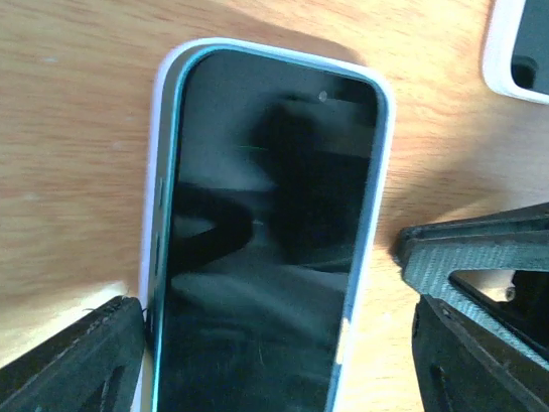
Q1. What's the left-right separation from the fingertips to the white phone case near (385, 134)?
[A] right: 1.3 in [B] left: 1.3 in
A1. [A] right: 1.3 in

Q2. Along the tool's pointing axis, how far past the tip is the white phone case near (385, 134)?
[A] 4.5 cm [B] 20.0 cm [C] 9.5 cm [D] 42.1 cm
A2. [A] 4.5 cm

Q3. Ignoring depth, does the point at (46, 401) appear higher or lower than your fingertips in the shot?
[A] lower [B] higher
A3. [A] lower

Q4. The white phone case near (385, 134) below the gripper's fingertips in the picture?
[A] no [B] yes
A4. [A] no

